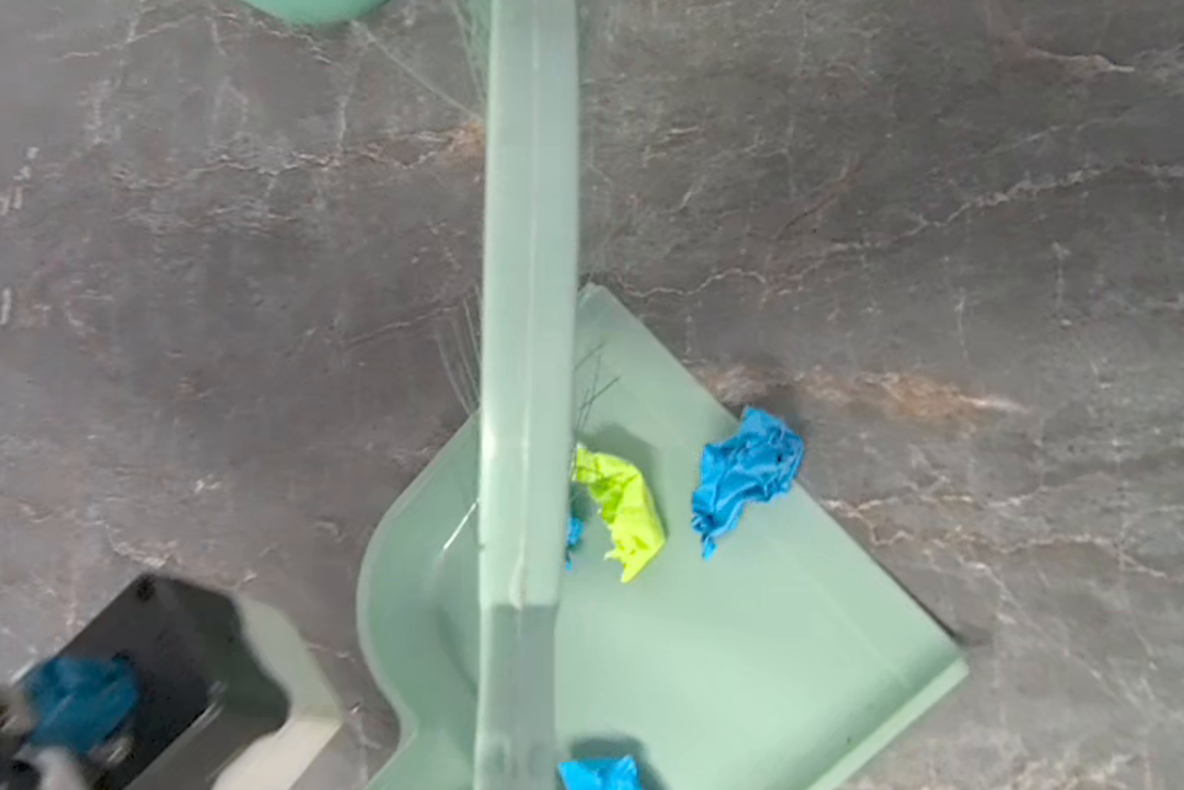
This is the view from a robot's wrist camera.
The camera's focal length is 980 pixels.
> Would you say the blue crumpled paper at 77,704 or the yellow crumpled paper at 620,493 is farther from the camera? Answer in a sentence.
The yellow crumpled paper is further away.
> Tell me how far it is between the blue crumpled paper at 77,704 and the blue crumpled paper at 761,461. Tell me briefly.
Somewhere around 7.2 in.
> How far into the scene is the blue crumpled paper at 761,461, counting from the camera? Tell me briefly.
10.6 in, roughly.
